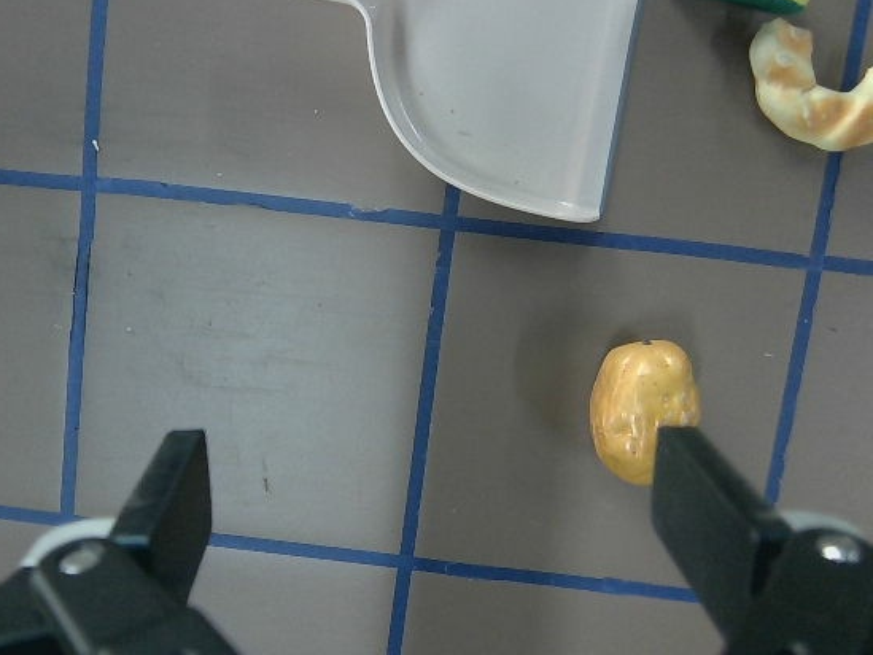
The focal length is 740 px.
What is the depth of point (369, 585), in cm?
51.5
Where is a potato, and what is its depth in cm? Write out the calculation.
Position in the image: (644, 407)
Opposite edges: (645, 341), (645, 485)
Span in the image = 485 - 341 = 144 px
True span: about 8.9 cm
Distance = focal length * true span / span in the image = 740 * 8.9 / 144 = 45.7 cm
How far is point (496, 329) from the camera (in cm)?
49.2
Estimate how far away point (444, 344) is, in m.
0.494
